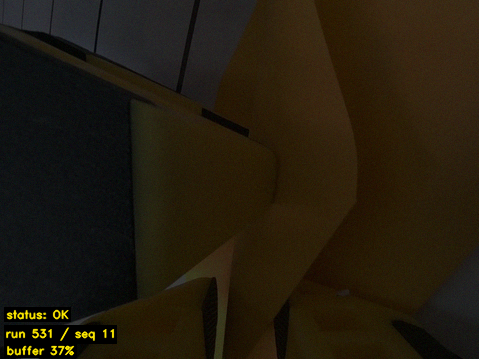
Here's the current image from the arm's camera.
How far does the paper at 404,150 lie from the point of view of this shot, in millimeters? 68
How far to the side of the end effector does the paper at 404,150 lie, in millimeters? 36 right
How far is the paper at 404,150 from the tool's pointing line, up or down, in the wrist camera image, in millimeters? 49 up
